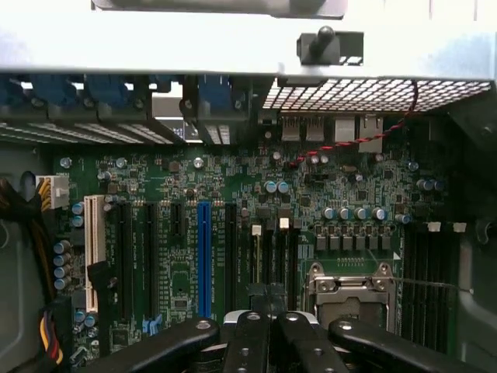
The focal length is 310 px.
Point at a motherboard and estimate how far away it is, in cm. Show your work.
Pixel: (194, 224)
Edges: (54, 257), (403, 232)
Apparent span = sqrt((403 - 54)**2 + (257 - 232)**2) = 350 px
Actual span ~ 27.4 cm
Distance from the camera = focal length * actual span / apparent span = 310 * 27.4 / 350 = 24.3 cm
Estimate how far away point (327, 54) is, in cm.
8.9
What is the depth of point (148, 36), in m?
0.086
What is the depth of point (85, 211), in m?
0.221
